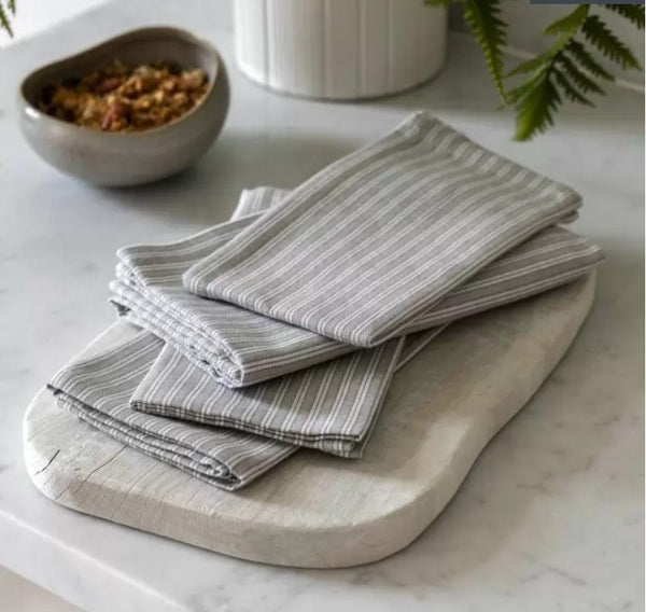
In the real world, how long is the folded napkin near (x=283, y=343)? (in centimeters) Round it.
Around 24 cm.
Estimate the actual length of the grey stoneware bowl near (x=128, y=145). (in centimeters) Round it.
Around 12 cm.
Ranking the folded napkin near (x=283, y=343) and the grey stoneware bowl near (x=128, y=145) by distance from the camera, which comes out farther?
The grey stoneware bowl.
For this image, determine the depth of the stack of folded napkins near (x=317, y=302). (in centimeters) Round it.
Around 95 cm.
